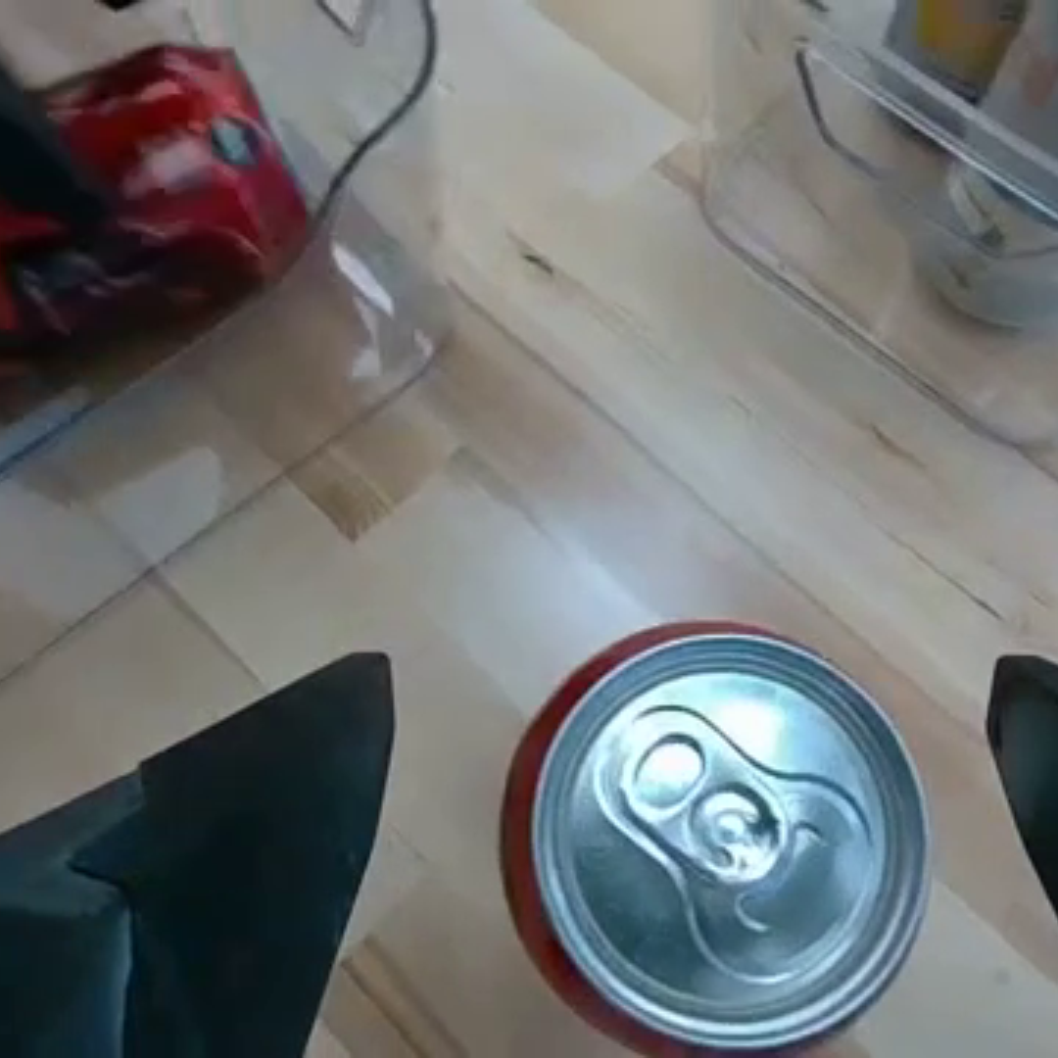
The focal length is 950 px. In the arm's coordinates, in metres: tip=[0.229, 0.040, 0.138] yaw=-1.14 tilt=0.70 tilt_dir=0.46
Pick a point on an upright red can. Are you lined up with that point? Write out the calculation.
Upright red can: pixel (721, 809)
Where the gripper would land if lowered straight down: (680, 729)
Error right in the image: about 0.005 m
Error up in the image: about -0.010 m
Image right, in the arm's axes = (cos(yaw), sin(yaw)) = (cos(-1.14), sin(-1.14)) = (0.418, -0.909)
Image up, in the arm's axes = (-sin(yaw), cos(yaw)) = (0.909, 0.418)
Move = error right * image right + error up * image up = 0.005 * (0.418, -0.909) + (-0.010) * (0.909, 0.418) = (-0.007, -0.009) m
New position = tip + move = (0.229, 0.040) + (-0.007, -0.009) = (0.222, 0.031) m
Length of the move = sqrt((-0.007)^2 + (-0.009)^2) = 0.011 m
Lined up (within 0.02 m)? 0.011 < 0.02, so yes
